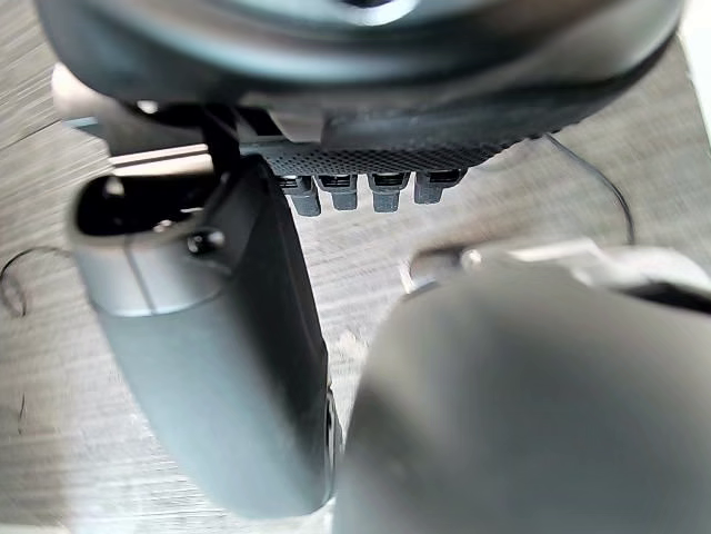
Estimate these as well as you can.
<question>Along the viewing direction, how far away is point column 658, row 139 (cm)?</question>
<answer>51.5 centimeters</answer>
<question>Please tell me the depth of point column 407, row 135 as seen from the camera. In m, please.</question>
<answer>0.061 meters</answer>
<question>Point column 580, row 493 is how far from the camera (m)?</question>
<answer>0.099 meters</answer>
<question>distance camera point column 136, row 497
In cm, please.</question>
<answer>77.2 centimeters</answer>
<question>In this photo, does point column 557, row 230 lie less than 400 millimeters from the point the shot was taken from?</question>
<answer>No</answer>
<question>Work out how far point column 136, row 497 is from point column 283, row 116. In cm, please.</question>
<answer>103.4 centimeters</answer>
